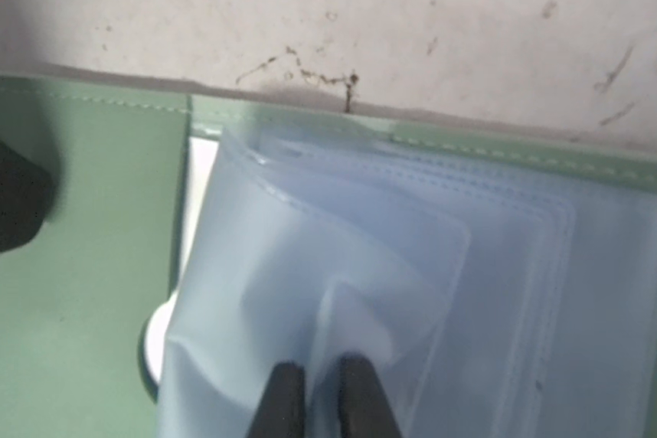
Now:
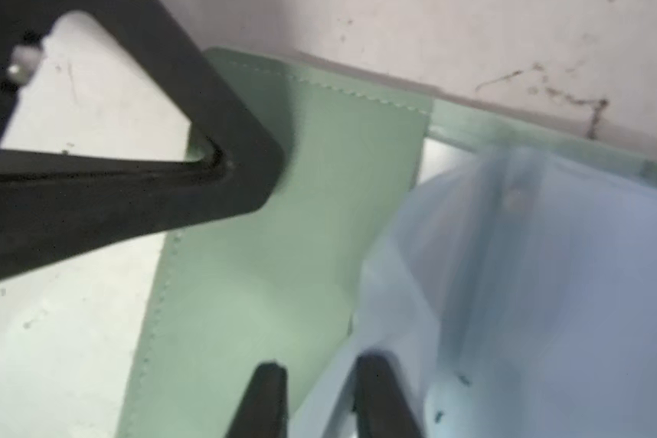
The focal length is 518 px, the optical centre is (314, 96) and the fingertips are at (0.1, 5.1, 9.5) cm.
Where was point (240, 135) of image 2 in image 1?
out of view
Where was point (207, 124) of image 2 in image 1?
out of view
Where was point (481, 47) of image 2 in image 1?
[236, 37]
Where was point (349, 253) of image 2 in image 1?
[131, 270]
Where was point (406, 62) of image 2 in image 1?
[168, 63]
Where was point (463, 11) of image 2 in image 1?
[215, 3]
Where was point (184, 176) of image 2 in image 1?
out of view
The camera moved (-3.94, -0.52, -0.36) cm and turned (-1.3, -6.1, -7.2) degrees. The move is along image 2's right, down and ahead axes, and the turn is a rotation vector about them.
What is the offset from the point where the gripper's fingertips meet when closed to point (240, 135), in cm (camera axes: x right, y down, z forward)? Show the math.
Same point in image 1: out of view, so can't triangulate
Depth: about 11.4 cm
Right of the camera = (x - centre x) * depth / focal length = (240 - 314) * 11.4 / 518 = -1.6 cm
Down from the camera = (y - centre y) * depth / focal length = (135 - 96) * 11.4 / 518 = 0.9 cm
Offset = (right, down, depth) - fingertips = (-1.6, 0.9, 11.4) - (0.1, 5.1, 9.5) = (-1.7, -4.2, 1.9) cm
If I closed now, would that point be between the fingertips? no
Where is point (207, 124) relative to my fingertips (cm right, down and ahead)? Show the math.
Same point in image 1: out of view, so can't triangulate
Depth: about 10.6 cm
Right of the camera = (x - centre x) * depth / focal length = (207 - 314) * 10.6 / 518 = -2.2 cm
Down from the camera = (y - centre y) * depth / focal length = (124 - 96) * 10.6 / 518 = 0.6 cm
Offset = (right, down, depth) - fingertips = (-2.2, 0.6, 10.6) - (0.1, 5.1, 9.5) = (-2.3, -4.5, 1.1) cm
If I closed now, would that point be between the fingertips? no
